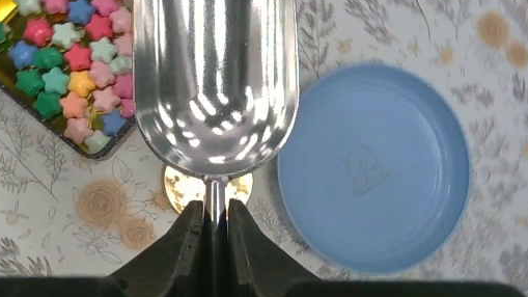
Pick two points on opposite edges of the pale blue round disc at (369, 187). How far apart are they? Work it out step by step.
Real size: about 19.6 cm
Endpoints: (338, 264), (414, 76)
Size in pixels = sqrt((414 - 338)^2 + (264 - 76)^2) = 203 px
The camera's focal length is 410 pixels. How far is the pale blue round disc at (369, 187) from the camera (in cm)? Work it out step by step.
Depth = focal length * real size / size in pixels = 410 * 19.6 / 203 = 39.6 cm
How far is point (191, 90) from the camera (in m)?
0.14
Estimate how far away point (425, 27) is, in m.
0.43
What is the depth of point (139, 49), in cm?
14.0
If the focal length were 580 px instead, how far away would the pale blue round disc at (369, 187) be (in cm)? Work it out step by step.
Depth = focal length * real size / size in pixels = 580 * 19.6 / 203 = 56.0 cm
